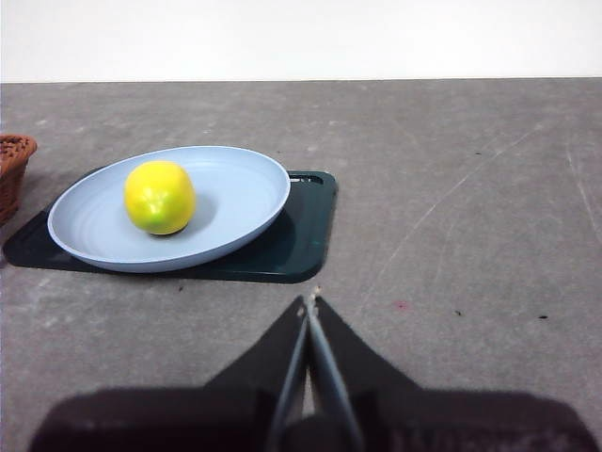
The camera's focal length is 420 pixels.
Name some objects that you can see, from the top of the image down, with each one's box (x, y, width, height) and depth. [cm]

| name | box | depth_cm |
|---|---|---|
| brown wicker basket | [0, 135, 37, 91] | 38.3 |
| light blue plate | [48, 146, 242, 126] | 40.2 |
| black tray | [3, 171, 334, 111] | 34.1 |

